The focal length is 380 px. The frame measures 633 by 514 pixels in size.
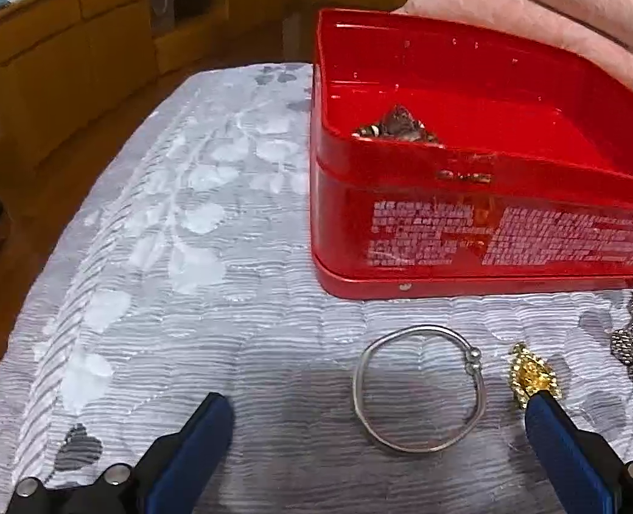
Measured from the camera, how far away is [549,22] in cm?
61.5

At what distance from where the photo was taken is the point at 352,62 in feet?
0.922

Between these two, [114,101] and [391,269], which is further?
[114,101]

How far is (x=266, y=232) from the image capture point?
0.169m

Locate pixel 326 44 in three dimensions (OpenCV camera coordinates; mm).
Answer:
(1, -170, 265)

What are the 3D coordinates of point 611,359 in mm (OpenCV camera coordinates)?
(126, 43, 121)

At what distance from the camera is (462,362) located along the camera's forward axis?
0.408 ft

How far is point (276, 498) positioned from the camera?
0.094m

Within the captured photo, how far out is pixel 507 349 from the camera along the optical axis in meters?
0.127

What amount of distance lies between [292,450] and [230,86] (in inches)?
11.21

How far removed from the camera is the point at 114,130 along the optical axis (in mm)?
1237

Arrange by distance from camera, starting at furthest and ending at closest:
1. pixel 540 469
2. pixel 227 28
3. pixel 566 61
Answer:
1. pixel 227 28
2. pixel 566 61
3. pixel 540 469

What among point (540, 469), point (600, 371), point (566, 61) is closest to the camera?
point (540, 469)

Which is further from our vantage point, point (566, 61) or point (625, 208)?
point (566, 61)

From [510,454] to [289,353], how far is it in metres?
0.084

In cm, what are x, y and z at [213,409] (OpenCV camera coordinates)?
(-3.1, 4.3, 9.8)

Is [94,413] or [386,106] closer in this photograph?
[94,413]

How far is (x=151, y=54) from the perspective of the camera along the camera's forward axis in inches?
55.71

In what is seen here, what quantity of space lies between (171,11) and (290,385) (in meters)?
1.951

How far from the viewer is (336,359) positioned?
0.127 m

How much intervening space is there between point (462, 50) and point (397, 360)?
272mm

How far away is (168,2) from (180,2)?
35.4cm

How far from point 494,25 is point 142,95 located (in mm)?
1410
